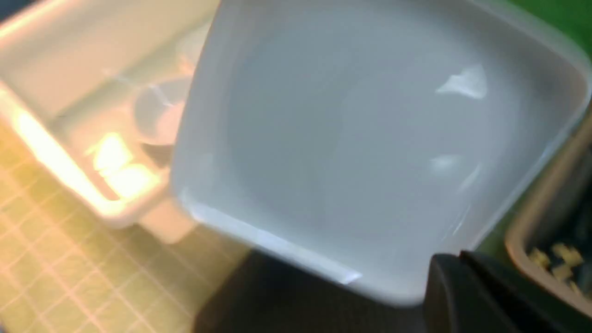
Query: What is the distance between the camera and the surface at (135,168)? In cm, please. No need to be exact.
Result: approximately 63 centimetres
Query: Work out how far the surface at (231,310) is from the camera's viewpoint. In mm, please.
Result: approximately 489 millimetres
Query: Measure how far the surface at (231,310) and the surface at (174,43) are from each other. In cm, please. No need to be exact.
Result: approximately 51 centimetres
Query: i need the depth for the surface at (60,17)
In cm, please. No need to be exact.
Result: approximately 61 centimetres
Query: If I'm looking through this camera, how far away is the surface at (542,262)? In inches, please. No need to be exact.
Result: approximately 19 inches
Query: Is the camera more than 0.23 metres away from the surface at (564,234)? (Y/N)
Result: Y
